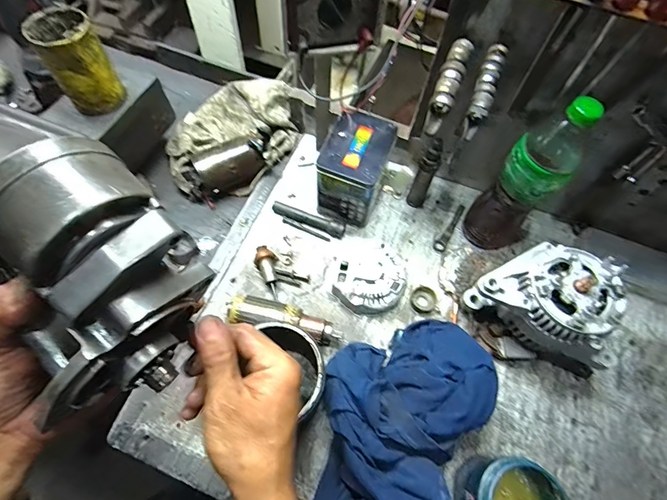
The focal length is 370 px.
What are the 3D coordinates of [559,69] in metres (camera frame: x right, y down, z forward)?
(0.266, -0.212, 0.437)

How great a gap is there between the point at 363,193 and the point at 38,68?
554 mm

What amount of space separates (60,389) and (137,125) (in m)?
0.52

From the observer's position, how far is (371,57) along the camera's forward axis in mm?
963

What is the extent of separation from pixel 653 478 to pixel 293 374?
53.3 cm

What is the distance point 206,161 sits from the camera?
62.6 cm

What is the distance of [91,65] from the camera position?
1.600 ft

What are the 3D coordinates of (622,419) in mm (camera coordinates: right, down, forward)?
(399, 235, 514)

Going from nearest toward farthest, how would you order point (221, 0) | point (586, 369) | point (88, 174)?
1. point (88, 174)
2. point (586, 369)
3. point (221, 0)

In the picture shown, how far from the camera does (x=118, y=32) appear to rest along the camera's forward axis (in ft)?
3.50

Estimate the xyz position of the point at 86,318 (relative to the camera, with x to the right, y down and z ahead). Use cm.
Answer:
(-13.2, 3.7, 20.0)

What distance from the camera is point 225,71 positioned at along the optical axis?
842 millimetres

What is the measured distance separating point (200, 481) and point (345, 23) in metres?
0.58

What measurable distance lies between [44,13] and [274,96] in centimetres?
34.1

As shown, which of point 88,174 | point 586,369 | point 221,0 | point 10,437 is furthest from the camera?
point 221,0

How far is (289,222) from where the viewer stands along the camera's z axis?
0.62 meters

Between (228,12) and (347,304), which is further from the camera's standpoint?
(228,12)

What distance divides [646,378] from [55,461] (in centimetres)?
160.4

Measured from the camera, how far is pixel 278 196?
64.9 cm

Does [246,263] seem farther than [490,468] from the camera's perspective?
Yes

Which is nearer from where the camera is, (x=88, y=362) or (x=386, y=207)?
(x=88, y=362)

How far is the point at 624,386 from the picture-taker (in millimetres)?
534

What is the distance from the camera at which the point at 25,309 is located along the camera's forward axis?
0.20 m
